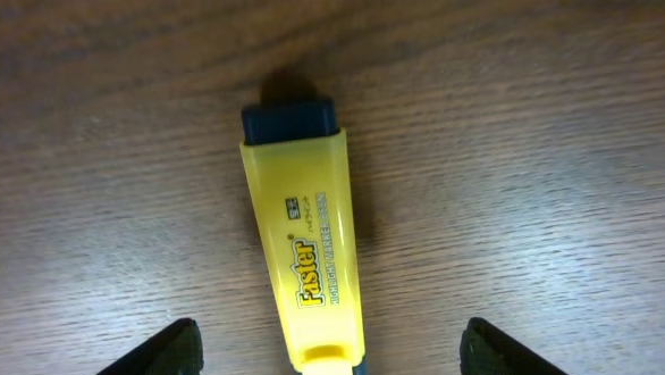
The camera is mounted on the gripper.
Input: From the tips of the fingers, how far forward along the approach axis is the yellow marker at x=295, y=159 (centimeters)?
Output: 1.2 cm
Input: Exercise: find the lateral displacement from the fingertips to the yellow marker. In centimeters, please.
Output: left 0.8 cm
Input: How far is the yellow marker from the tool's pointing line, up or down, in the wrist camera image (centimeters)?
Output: up 4.4 cm
